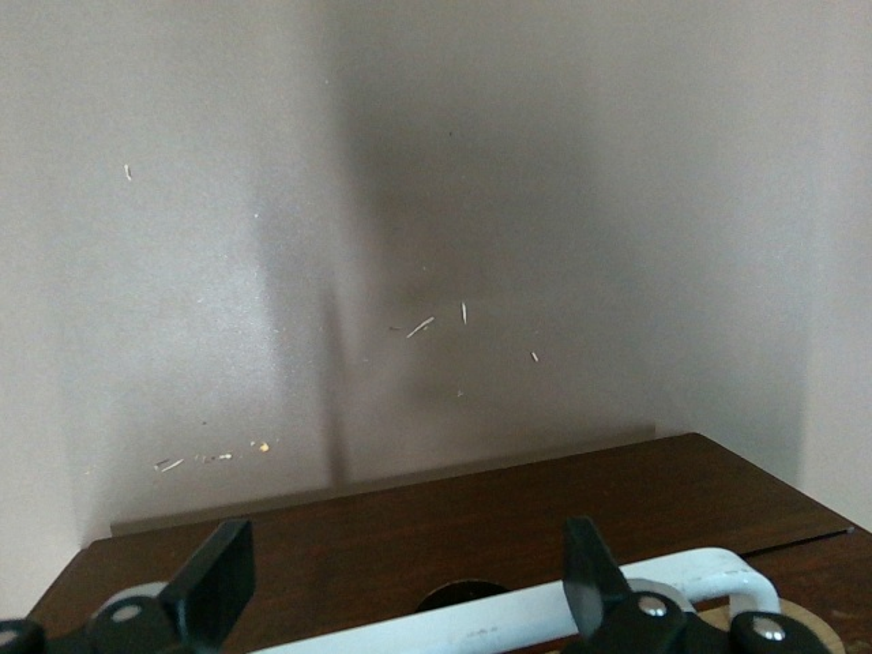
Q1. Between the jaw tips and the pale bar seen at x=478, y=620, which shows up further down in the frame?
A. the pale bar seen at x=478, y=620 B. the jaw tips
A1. A.

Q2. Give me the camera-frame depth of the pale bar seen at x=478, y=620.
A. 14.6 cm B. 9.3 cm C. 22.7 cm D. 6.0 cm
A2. A.

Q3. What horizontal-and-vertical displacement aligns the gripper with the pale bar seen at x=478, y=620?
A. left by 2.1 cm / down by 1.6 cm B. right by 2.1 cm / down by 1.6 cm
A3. B.

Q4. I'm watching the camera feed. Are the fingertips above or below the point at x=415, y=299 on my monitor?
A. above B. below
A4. B.

